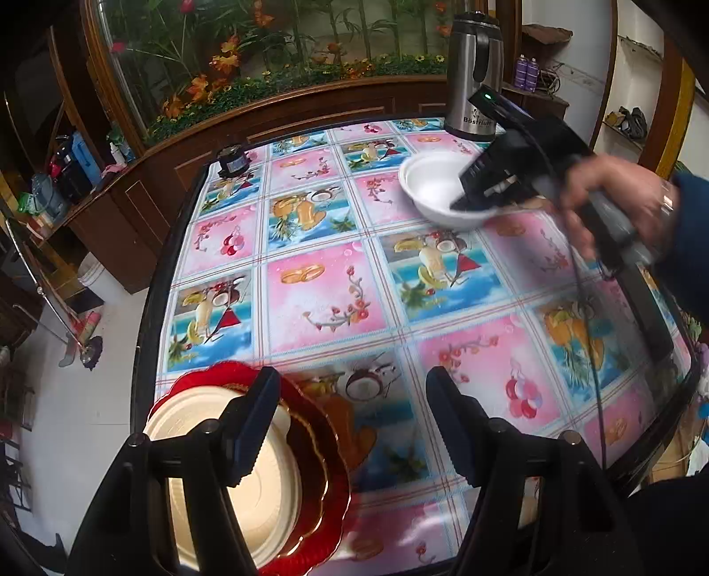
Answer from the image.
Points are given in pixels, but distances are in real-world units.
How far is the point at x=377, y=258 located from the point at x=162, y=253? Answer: 37.7 centimetres.
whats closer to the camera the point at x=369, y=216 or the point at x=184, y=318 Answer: The point at x=184, y=318.
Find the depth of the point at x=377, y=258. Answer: 32.6 centimetres.
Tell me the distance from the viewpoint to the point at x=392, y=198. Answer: 38.7 centimetres.
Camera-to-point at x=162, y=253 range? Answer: 39.4 centimetres.
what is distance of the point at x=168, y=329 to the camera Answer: 30.2 centimetres.
